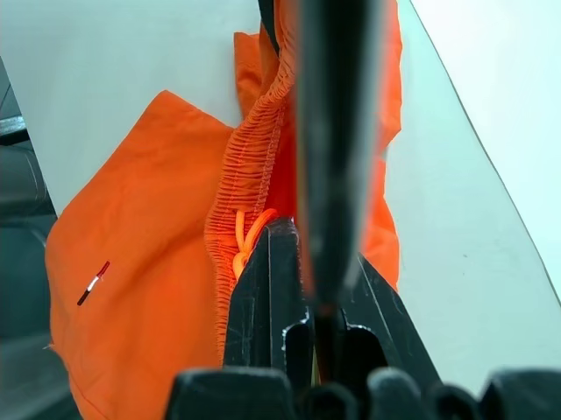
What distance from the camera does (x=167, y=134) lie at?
254 millimetres

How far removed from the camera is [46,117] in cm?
27.6

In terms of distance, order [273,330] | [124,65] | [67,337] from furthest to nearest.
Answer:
[124,65] > [67,337] > [273,330]

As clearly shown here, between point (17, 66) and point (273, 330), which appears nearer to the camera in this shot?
point (273, 330)

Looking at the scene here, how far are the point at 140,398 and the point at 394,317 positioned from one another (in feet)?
0.643

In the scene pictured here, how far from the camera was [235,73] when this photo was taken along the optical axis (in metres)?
0.310

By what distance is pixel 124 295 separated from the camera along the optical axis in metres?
0.215

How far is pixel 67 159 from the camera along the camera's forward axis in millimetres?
274

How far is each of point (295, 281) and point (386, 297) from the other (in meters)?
0.019

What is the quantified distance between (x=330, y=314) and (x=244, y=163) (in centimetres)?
6.7

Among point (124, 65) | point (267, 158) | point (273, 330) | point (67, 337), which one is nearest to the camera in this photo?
point (273, 330)

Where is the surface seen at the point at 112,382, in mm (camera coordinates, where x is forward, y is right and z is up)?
(206, -98, -104)

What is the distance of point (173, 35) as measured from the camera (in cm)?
32.0

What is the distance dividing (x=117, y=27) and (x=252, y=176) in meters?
0.278

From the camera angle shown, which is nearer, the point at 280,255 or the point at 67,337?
the point at 280,255

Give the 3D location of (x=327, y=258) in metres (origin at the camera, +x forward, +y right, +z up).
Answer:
(0.076, 0.011, -0.011)

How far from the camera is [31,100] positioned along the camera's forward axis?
0.904ft

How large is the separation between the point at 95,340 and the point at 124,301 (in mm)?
28

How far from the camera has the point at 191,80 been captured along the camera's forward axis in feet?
1.026

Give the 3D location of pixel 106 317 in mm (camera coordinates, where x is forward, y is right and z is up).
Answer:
(212, -105, -67)

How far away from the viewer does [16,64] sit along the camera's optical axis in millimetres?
278

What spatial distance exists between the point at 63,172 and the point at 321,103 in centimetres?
27.4

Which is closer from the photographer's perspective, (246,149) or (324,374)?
(324,374)
